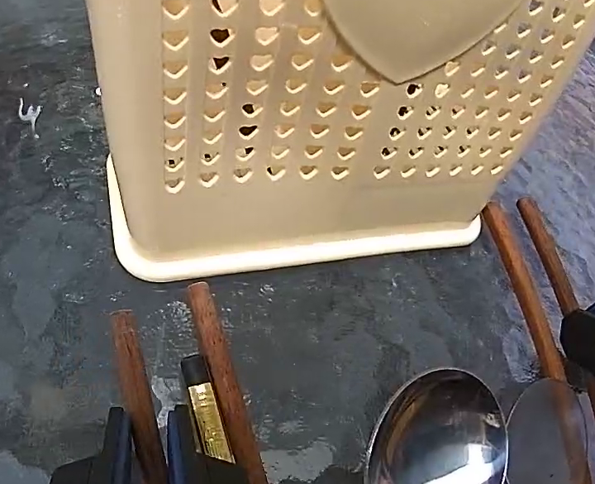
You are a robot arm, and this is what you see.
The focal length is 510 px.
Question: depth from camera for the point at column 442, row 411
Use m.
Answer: Roughly 0.122 m.

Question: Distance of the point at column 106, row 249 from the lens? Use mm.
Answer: Roughly 155 mm.

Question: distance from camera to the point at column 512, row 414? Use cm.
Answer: Roughly 13.7 cm.

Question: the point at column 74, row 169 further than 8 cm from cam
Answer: Yes.

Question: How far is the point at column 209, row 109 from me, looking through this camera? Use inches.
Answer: Roughly 4.2 in.

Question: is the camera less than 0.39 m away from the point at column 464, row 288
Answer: Yes.

